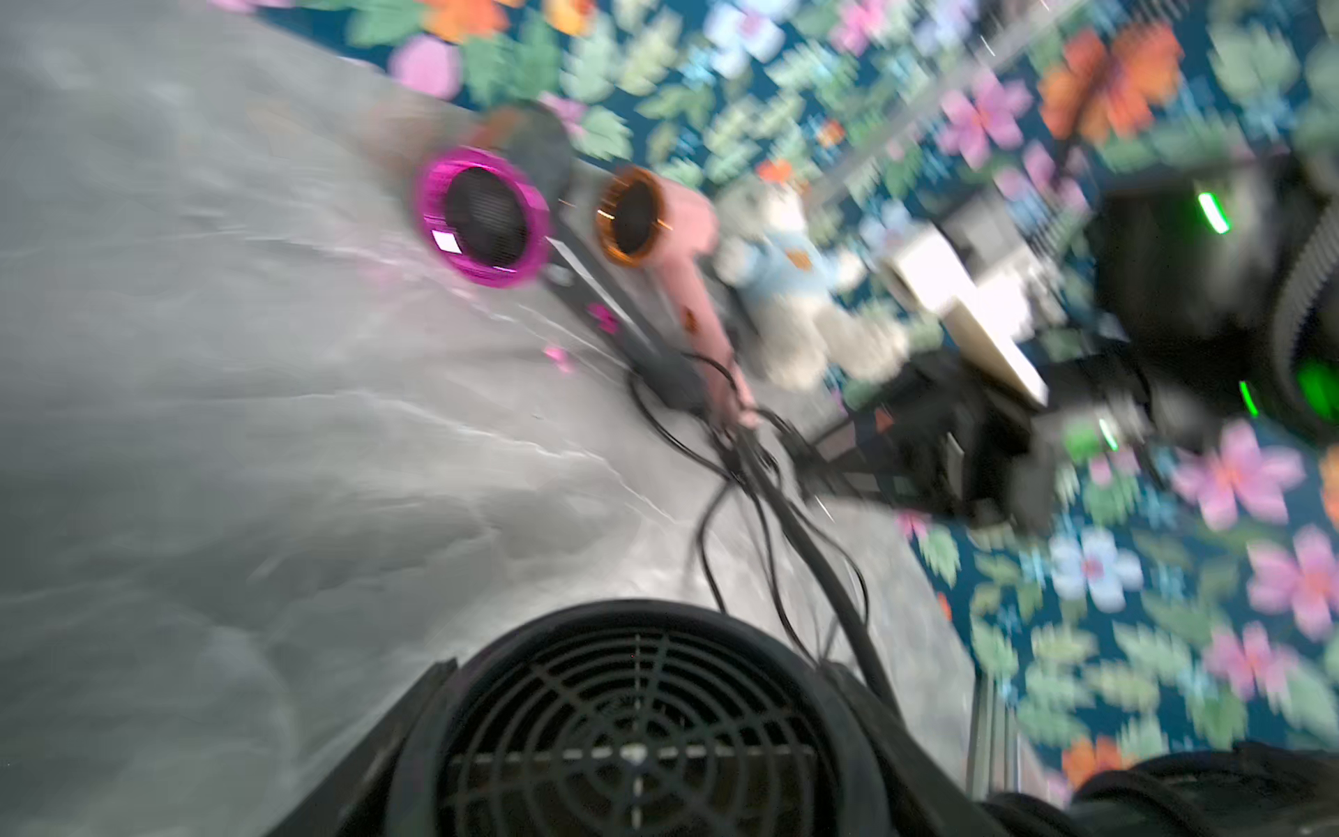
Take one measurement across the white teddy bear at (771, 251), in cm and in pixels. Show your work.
Physical span ≈ 27.3 cm
Endpoints: (731, 185), (847, 375)
Span in pixels = sqrt((847 - 731)^2 + (375 - 185)^2) = 223 px
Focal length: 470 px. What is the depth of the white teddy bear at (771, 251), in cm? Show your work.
Depth = focal length * physical span / span in pixels = 470 * 27.3 / 223 = 57.5 cm
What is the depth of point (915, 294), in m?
0.197
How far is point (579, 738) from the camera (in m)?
0.072
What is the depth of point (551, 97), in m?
0.406
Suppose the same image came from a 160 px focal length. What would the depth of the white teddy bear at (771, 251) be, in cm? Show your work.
Depth = focal length * physical span / span in pixels = 160 * 27.3 / 223 = 19.6 cm
